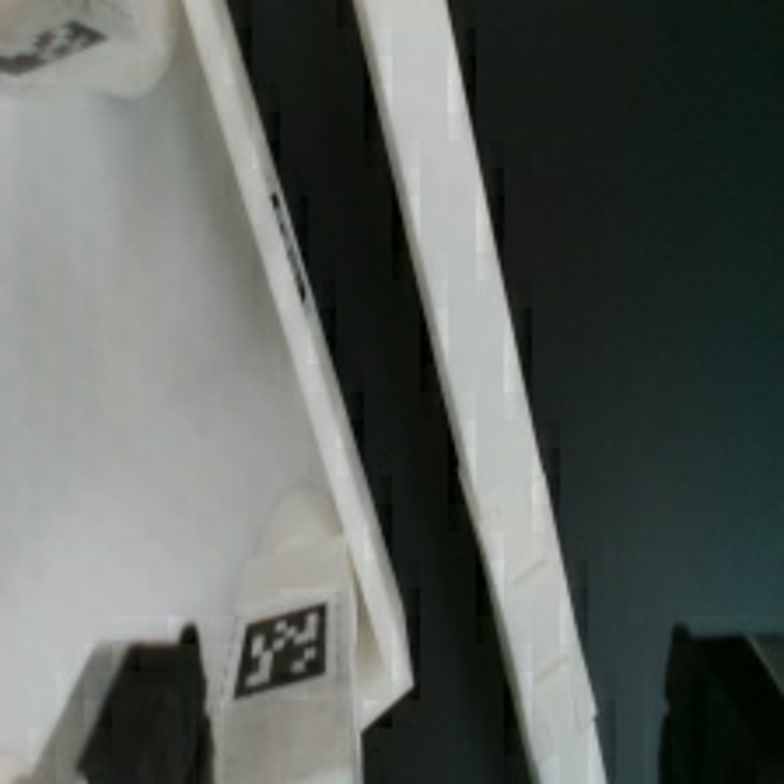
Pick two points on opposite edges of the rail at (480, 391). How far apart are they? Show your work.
Physical size ≈ 2.4 cm
Opposite edges: (445, 399), (524, 382)
Size in the image = √((524 − 445)² + (399 − 382)²) = 81 px
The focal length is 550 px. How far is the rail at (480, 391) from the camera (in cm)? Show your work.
Distance from the camera = focal length × physical size ÷ size in the image = 550 × 2.4 ÷ 81 = 16.3 cm
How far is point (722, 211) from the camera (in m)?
0.193
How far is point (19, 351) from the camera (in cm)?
17.2
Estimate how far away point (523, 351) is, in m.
0.191
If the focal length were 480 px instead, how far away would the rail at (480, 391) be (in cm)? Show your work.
Distance from the camera = focal length × physical size ÷ size in the image = 480 × 2.4 ÷ 81 = 14.2 cm
